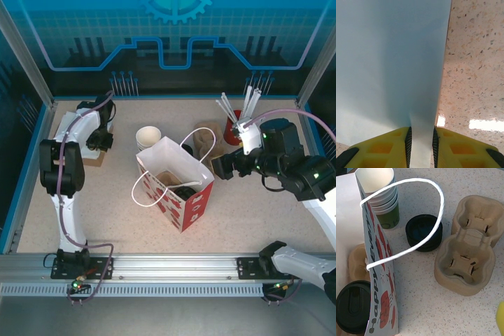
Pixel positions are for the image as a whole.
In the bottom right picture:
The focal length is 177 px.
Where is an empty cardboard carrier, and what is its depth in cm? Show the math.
Location: (471, 245)
Endpoints: (447, 238), (494, 252)
Size in the image = √((494 - 447)² + (252 - 238)²) = 49 px
Actual size ≈ 9.3 cm
Depth = focal length × actual size / size in the image = 177 × 9.3 / 49 = 33.6 cm
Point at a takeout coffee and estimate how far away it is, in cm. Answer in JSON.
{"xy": [353, 307], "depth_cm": 29.4}
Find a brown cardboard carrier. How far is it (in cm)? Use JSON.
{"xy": [357, 262], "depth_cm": 42.7}
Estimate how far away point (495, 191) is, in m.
0.518
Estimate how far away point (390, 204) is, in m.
0.396
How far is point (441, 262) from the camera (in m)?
0.347
